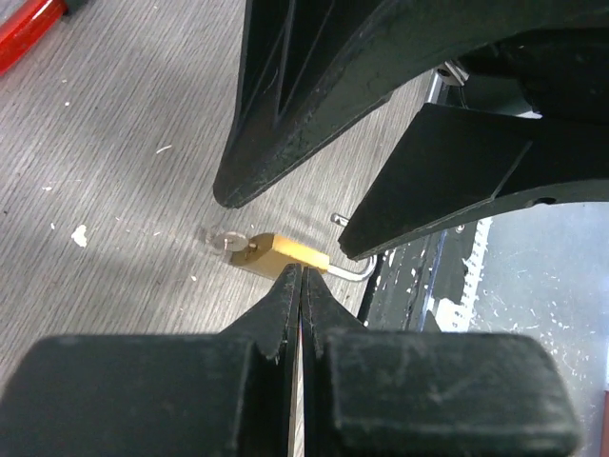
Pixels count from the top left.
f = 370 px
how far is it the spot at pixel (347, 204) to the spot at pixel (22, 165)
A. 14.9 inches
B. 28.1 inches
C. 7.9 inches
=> C
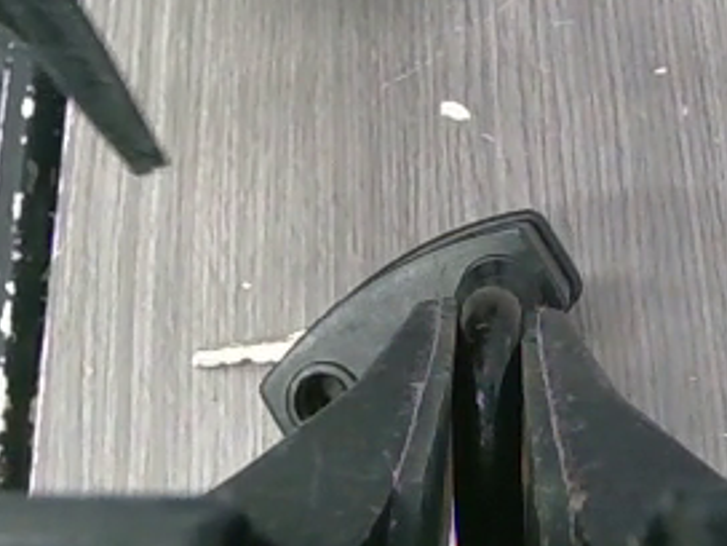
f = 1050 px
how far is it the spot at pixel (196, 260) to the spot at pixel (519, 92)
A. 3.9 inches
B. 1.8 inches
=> A
